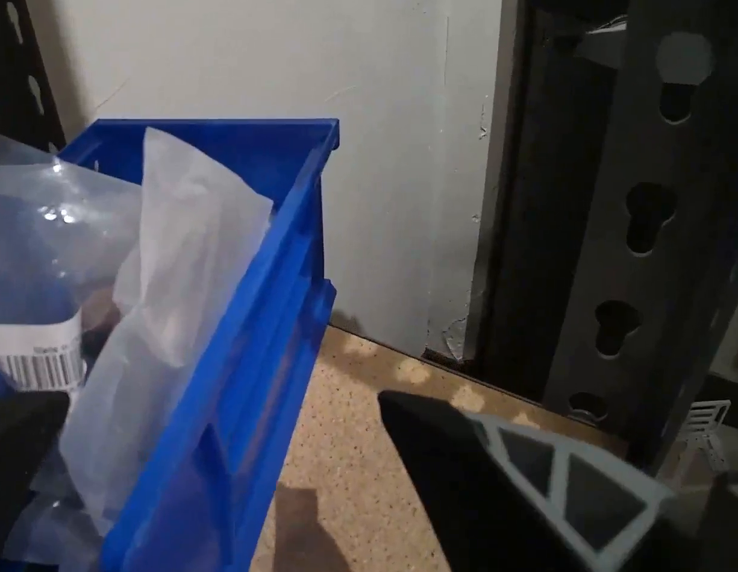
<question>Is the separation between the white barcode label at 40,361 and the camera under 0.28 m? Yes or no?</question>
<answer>yes</answer>
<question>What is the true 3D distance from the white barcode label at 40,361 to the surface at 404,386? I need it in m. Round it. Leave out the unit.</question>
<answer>0.13</answer>
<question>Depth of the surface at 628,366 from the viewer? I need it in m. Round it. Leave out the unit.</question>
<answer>0.19</answer>
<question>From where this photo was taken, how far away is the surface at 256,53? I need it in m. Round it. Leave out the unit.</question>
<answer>0.48</answer>
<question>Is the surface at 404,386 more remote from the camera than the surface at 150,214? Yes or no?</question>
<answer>yes</answer>
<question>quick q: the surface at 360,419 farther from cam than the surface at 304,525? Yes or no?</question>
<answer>yes</answer>
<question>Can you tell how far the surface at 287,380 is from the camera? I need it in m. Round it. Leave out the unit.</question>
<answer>0.19</answer>
